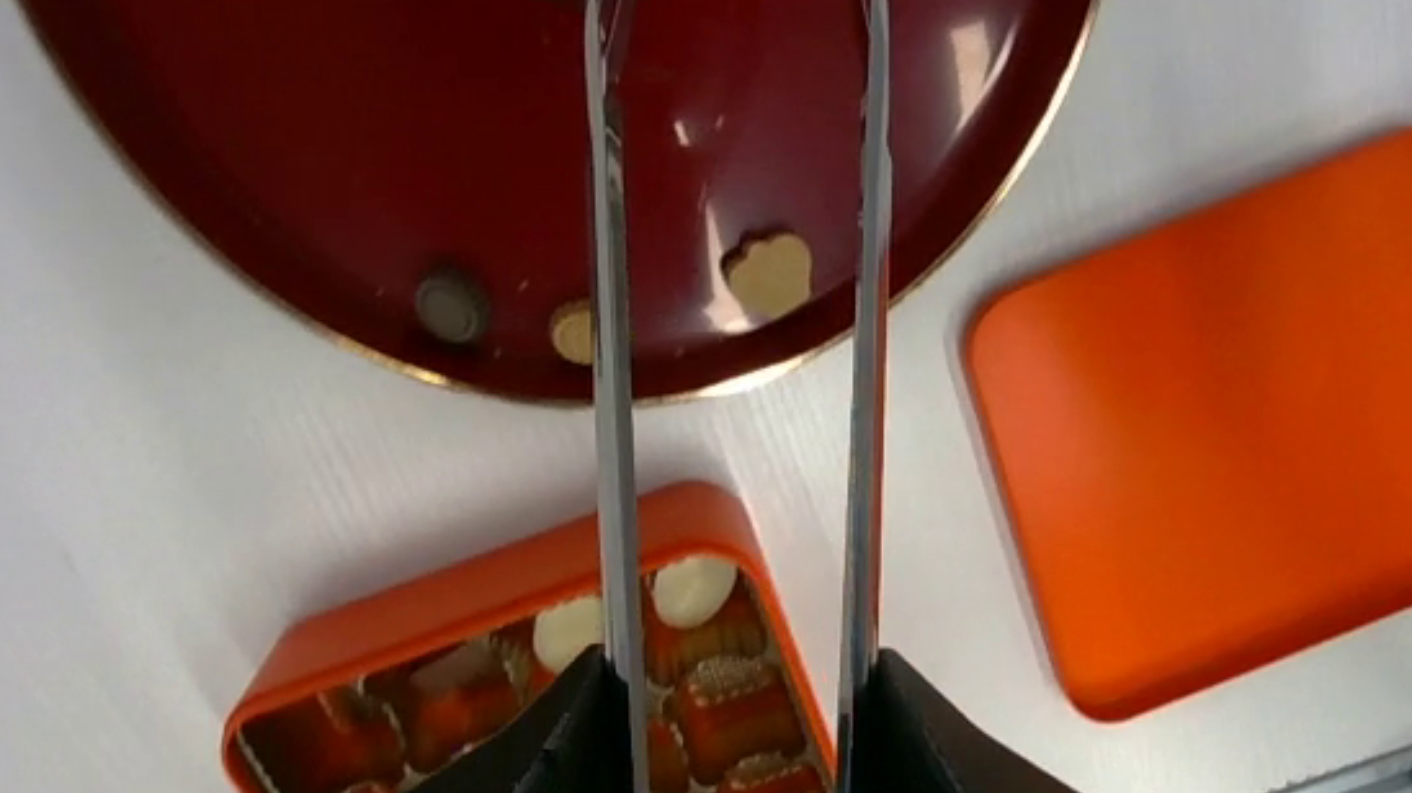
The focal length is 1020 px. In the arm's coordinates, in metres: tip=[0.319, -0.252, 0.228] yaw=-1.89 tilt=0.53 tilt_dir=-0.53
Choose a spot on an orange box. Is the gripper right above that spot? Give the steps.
Orange box: at (333, 660)
Going straight down, the gripper lands at: (676, 397)
Offset right in the image ≈ -0.112 m
Offset up in the image ≈ -0.078 m
Image right, in the arm's axes = (cos(yaw), sin(yaw)) = (cos(-1.89), sin(-1.89)) = (-0.314, -0.949)
Image up, in the arm's axes = (-sin(yaw), cos(yaw)) = (0.949, -0.314)
Move = offset right × image right + offset up × image up = -0.112 × (-0.314, -0.949) + (-0.078) × (0.949, -0.314) = (-0.039, 0.131) m
New position = tip + move = (0.319, -0.252) + (-0.039, 0.131) = (0.280, -0.121) m
Length of the move = √((-0.039)² + 0.131²) = 0.137 m
Lined up (within 0.02 m)? 0.137 ≥ 0.02, so no
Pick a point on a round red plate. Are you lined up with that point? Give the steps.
Round red plate: at (351, 99)
Going straight down, the gripper lands at: (676, 397)
Offset right in the image ≈ -0.092 m
Offset up in the image ≈ 0.088 m
Image right, in the arm's axes = (cos(yaw), sin(yaw)) = (cos(-1.89), sin(-1.89)) = (-0.314, -0.949)
Image up, in the arm's axes = (-sin(yaw), cos(yaw)) = (0.949, -0.314)
Move = offset right × image right + offset up × image up = -0.092 × (-0.314, -0.949) + 0.088 × (0.949, -0.314) = (0.112, 0.060) m
New position = tip + move = (0.319, -0.252) + (0.112, 0.060) = (0.431, -0.192) m
Length of the move = √(0.112² + 0.060²) = 0.127 m
Lined up (within 0.02 m)? 0.127 ≥ 0.02, so no
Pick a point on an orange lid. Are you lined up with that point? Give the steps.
Orange lid: at (1238, 415)
Going straight down, the gripper lands at: (676, 397)
Offset right in the image ≈ 0.209 m
Offset up in the image ≈ -0.017 m
Image right, in the arm's axes = (cos(yaw), sin(yaw)) = (cos(-1.89), sin(-1.89)) = (-0.314, -0.949)
Image up, in the arm's axes = (-sin(yaw), cos(yaw)) = (0.949, -0.314)
Move = offset right × image right + offset up × image up = 0.209 × (-0.314, -0.949) + (-0.017) × (0.949, -0.314) = (-0.082, -0.193) m
New position = tip + move = (0.319, -0.252) + (-0.082, -0.193) = (0.237, -0.445) m
Length of the move = √((-0.082)² + (-0.193)²) = 0.210 m
Lined up (within 0.02 m)? 0.210 ≥ 0.02, so no
